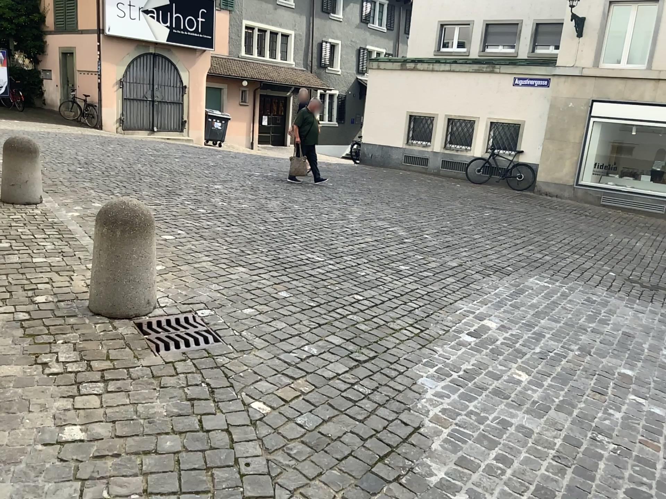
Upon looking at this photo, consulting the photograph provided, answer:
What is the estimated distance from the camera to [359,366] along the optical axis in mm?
3139

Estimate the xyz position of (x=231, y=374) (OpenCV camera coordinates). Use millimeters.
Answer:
(-485, 629, 2807)

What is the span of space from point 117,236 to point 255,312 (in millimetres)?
1010

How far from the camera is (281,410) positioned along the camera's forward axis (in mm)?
2543

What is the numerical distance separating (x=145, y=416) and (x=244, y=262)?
2514 mm

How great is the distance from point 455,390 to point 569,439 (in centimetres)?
61

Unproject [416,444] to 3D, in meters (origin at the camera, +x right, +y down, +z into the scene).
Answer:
(0.39, 0.87, 2.47)

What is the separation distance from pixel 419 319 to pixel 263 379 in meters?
1.63

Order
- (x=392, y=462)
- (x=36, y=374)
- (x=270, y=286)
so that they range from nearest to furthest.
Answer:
(x=392, y=462)
(x=36, y=374)
(x=270, y=286)

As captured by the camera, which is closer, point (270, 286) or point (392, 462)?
point (392, 462)

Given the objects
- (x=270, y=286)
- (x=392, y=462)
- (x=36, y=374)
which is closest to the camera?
(x=392, y=462)

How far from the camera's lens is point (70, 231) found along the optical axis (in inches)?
194

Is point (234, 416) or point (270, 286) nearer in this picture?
point (234, 416)

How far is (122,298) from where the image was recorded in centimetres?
334

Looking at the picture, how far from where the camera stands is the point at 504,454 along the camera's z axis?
251 centimetres

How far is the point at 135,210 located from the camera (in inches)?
130

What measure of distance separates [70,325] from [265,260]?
81.7 inches

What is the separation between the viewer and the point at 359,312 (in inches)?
159

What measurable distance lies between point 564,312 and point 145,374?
3775mm

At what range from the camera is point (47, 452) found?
2.05m

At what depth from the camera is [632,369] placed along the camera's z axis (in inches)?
154

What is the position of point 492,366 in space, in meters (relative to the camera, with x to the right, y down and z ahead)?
(1.03, 0.73, 3.47)
